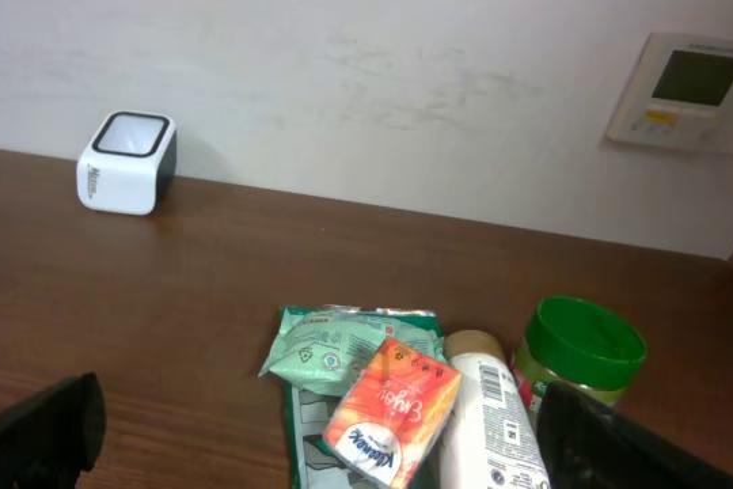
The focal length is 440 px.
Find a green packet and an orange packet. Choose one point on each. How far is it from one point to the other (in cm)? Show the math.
Green packet: at (330, 338), depth ~ 31.2 cm
Orange packet: at (387, 421), depth ~ 24.5 cm
Offset in the image plane ~ 4.3 cm
Depth offset = 31.2 - 24.5 = 6.7 cm
Total distance = sqrt(offset in the image plane**2 + depth offset**2) = sqrt(4.3**2 + 6.7**2) = 8.0 cm
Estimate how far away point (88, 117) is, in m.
0.61
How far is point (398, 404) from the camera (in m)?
0.25
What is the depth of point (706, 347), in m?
0.43
